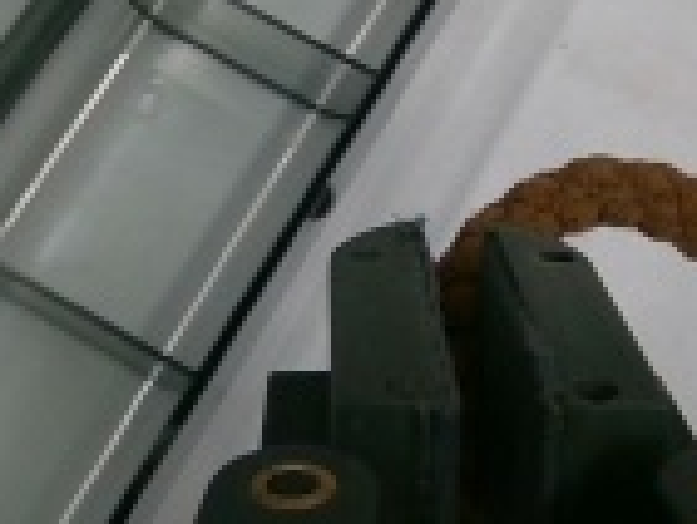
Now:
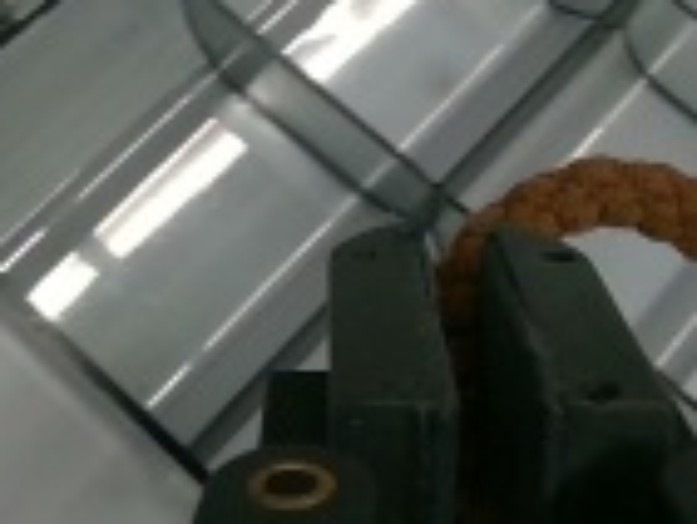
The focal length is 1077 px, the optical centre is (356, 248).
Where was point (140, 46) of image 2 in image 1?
out of view
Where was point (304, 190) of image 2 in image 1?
out of view
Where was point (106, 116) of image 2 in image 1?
out of view
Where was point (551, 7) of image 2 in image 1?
out of view
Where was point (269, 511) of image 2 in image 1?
on the gripper
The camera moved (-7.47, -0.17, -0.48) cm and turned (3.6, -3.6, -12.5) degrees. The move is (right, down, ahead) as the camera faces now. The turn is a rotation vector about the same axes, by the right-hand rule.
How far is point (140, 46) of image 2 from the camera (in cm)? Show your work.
Match in image 1: out of view, so can't triangulate
Estimated depth ≈ 20.5 cm
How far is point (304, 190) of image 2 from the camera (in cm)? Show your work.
Match in image 1: out of view, so can't triangulate
Estimated depth ≈ 20.3 cm
